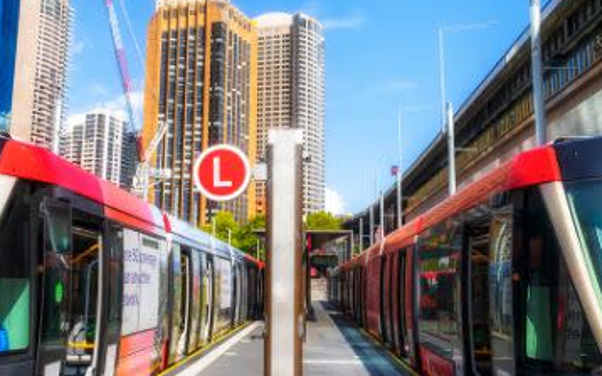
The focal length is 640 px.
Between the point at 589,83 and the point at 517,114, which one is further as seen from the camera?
the point at 517,114

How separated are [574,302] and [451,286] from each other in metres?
3.88

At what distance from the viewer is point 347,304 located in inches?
1472

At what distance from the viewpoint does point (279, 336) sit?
8.44m

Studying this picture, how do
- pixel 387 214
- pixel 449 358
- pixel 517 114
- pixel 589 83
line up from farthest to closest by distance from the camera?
pixel 387 214
pixel 517 114
pixel 589 83
pixel 449 358

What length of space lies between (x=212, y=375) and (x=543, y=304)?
316 inches

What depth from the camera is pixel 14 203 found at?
241 inches

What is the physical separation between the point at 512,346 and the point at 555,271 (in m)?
0.99

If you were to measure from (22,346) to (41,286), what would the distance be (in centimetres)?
61

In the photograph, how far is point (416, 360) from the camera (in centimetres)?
1359

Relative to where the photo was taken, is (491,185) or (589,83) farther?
(589,83)

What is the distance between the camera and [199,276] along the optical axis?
16.5 meters

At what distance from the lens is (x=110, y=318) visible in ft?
29.4

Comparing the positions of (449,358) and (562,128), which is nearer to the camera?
(449,358)

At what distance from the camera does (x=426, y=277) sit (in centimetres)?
1213

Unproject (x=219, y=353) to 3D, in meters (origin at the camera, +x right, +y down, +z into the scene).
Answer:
(-2.20, 4.43, 17.11)

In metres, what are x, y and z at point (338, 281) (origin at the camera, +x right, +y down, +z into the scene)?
(2.68, 6.79, 46.91)

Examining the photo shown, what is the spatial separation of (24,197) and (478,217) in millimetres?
5397

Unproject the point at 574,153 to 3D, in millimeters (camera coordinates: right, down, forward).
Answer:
(2603, -328, 6288)

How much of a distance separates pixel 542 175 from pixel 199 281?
1162 centimetres

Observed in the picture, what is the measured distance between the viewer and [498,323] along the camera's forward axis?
23.2ft

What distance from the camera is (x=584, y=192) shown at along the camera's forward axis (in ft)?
19.8

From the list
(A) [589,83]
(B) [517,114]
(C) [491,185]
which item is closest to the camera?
(C) [491,185]
